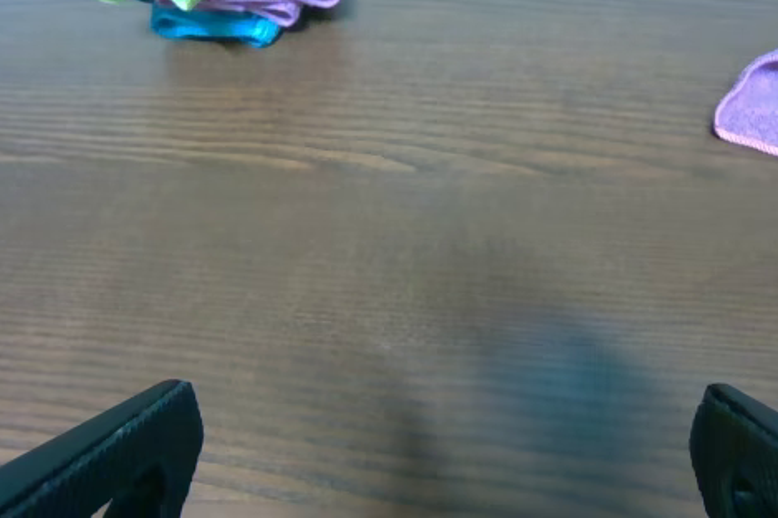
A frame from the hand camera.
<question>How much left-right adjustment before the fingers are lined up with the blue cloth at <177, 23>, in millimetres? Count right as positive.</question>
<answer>-204</answer>
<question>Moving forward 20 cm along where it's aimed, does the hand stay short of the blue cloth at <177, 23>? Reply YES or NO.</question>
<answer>YES</answer>
